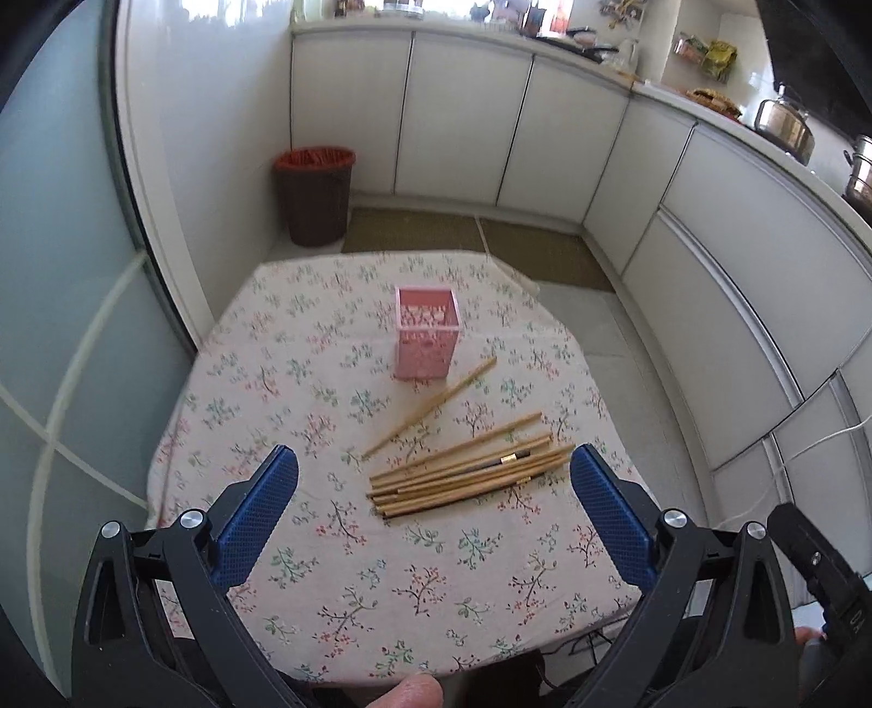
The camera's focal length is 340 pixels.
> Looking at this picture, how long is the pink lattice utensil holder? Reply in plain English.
The maximum extent of the pink lattice utensil holder is roughly 12 cm.
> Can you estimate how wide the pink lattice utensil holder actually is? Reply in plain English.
In reality, the pink lattice utensil holder is 7 cm wide.
